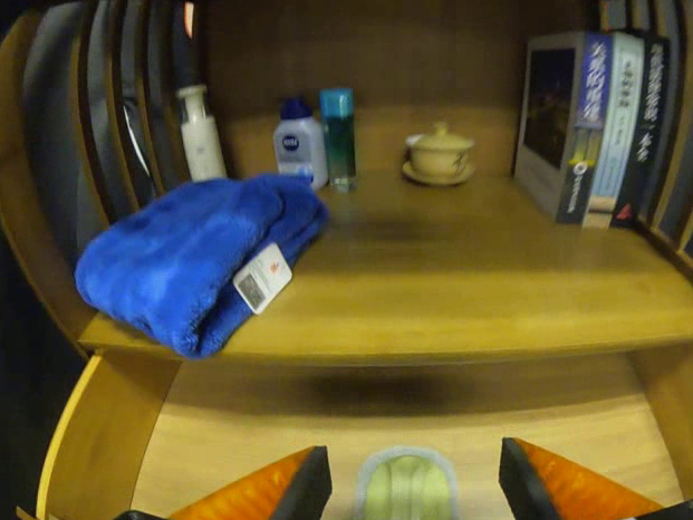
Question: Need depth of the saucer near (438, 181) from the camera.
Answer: about 44.1 centimetres

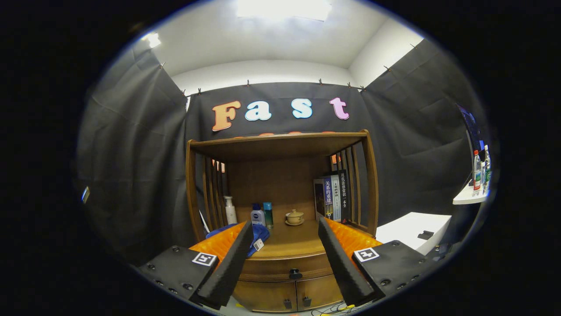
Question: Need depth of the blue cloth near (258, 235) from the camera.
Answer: about 42.2 centimetres

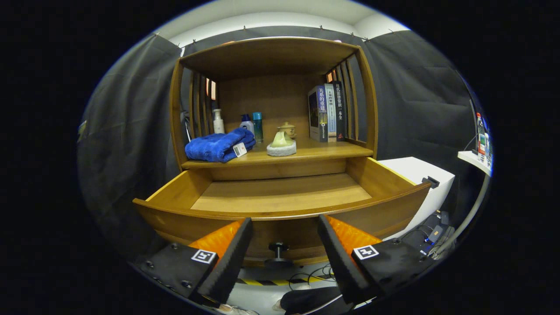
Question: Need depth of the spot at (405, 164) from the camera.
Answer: about 57.7 centimetres

